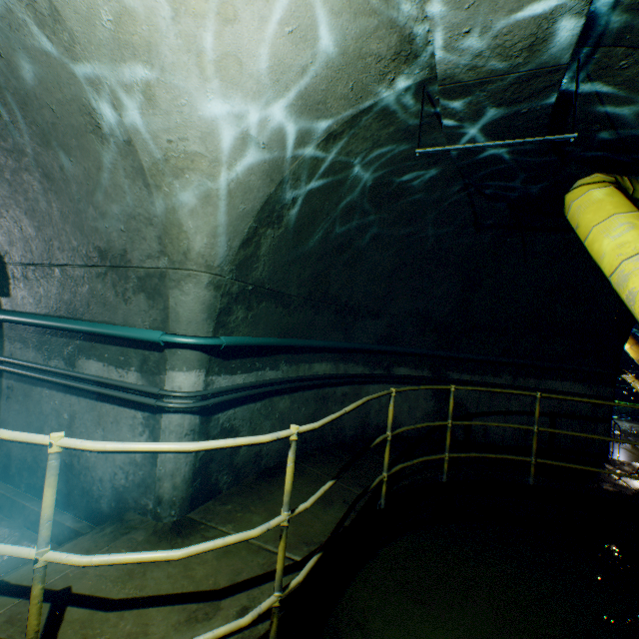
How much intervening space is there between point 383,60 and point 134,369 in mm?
3286

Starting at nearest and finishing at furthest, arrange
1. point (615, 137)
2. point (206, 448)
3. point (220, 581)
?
point (206, 448)
point (220, 581)
point (615, 137)

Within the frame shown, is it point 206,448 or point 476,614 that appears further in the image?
point 476,614

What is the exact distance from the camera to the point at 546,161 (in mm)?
3199

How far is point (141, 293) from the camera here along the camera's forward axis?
2.98 m

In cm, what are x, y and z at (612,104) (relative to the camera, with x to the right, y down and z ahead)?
(222, -163, 242)

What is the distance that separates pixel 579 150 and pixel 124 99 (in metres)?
3.99

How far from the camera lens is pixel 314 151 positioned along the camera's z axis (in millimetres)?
2822

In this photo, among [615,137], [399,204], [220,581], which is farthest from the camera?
[399,204]

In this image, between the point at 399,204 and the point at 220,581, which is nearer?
the point at 220,581

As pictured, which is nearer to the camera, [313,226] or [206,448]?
[206,448]

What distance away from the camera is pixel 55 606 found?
76.7 inches

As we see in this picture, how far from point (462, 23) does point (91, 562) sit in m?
3.43

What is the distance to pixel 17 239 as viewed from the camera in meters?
3.54

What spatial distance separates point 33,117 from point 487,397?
24.0ft

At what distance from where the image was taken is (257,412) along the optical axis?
3.86 metres

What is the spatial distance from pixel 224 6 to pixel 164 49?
0.46 m

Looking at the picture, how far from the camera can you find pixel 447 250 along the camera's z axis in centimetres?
526

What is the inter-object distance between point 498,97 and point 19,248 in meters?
4.94

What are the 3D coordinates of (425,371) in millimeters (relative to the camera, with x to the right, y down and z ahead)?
(2036, 1004, 6117)

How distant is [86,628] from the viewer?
184 centimetres

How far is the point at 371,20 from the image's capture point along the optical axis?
1985mm

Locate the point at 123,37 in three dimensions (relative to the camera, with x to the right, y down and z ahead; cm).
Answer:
(-120, -172, 195)
